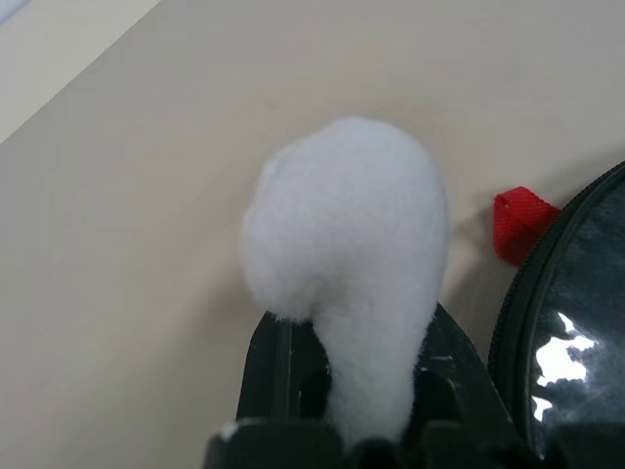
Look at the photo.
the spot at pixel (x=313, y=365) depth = 6.0 cm.
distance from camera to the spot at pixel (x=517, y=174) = 15.1 cm.
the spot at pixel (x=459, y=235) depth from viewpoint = 14.7 cm.
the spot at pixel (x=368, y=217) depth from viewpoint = 6.1 cm.
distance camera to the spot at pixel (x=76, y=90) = 30.2 cm.
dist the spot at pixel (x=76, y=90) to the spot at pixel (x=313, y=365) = 33.5 cm.
